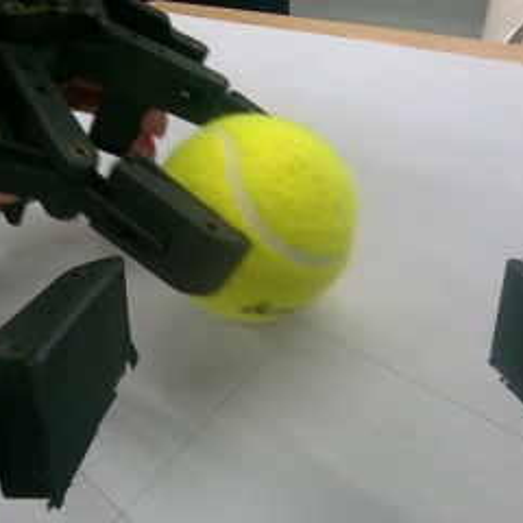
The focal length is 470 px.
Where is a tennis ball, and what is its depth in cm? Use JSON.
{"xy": [262, 171], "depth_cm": 13.7}
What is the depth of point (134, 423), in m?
0.168
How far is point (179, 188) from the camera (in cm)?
12.9
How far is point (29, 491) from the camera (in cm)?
6.8
